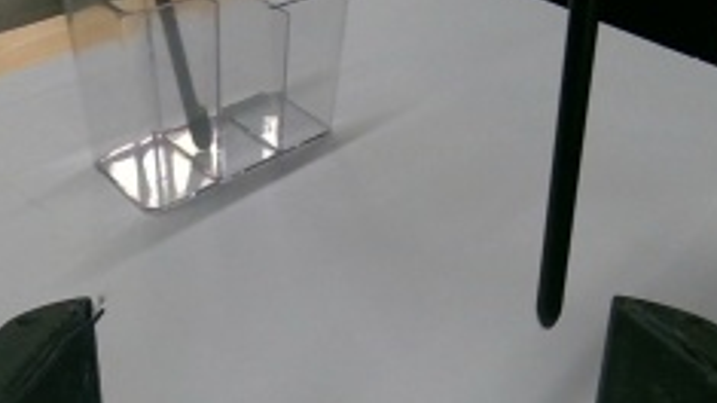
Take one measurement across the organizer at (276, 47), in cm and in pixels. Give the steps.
Physical size ≈ 13.3 cm
Opposite edges: (79, 91), (340, 40)
Size in pixels = sqrt((340 - 79)^2 + (91 - 40)^2) = 266 px
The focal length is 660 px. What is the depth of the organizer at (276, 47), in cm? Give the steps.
Distance = focal length * physical size / size in pixels = 660 * 13.3 / 266 = 33.0 cm
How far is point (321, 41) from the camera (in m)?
0.334
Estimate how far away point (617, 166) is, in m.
0.375
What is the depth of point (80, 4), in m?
0.275
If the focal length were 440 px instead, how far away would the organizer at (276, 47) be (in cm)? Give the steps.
Distance = focal length * physical size / size in pixels = 440 * 13.3 / 266 = 22.0 cm
